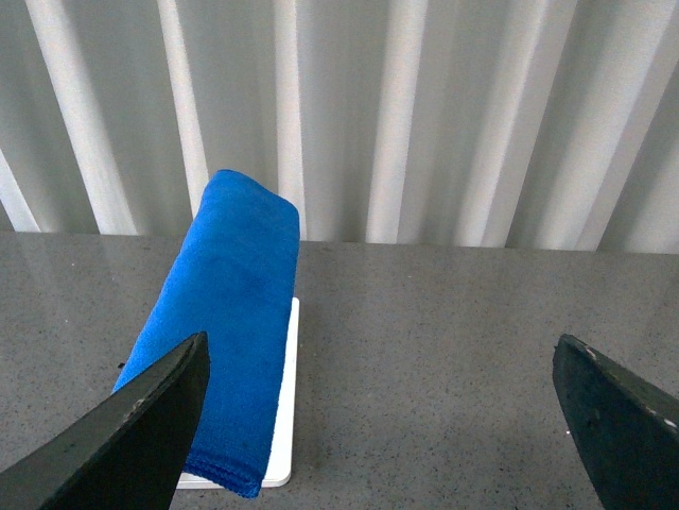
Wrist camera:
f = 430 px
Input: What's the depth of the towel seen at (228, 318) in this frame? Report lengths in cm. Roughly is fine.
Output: 28 centimeters
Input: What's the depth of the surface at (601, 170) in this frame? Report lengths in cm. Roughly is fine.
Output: 63 centimeters
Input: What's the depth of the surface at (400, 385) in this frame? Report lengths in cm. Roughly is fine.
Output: 45 centimeters
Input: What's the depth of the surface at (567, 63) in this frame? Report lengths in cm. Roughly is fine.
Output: 59 centimeters
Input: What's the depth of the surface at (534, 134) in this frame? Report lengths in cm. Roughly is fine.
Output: 62 centimeters
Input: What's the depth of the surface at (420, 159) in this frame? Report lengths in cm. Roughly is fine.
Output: 64 centimeters
